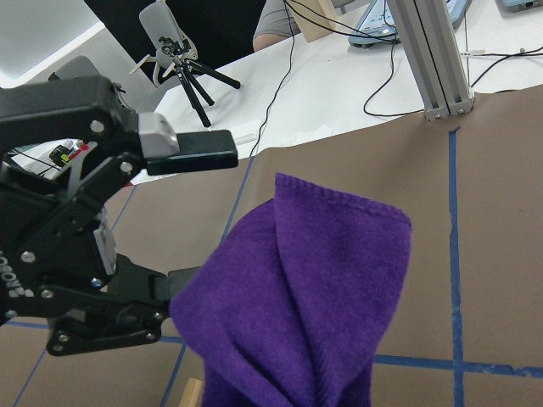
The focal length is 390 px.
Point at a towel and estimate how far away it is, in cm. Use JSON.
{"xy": [285, 314], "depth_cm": 19.0}
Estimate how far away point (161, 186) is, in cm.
98.1
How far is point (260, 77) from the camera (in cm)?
129.5
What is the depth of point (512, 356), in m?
0.383
